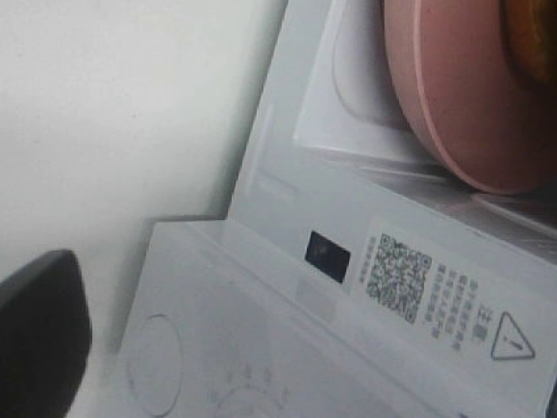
Question: Should the hand be moved left or right to match up with the pink plate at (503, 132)?
Answer: right

Question: Teleop check — nudging the hand 500 millimetres forward, would it still be short of the pink plate? Yes or no?
Answer: no

Question: Estimate the sideways and vertical offset of the round button at (153, 365) from the gripper's line of sight. (Unit: millimeters) Roughly is fine. Spell it out.
Answer: left sixty millimetres / down one hundred one millimetres

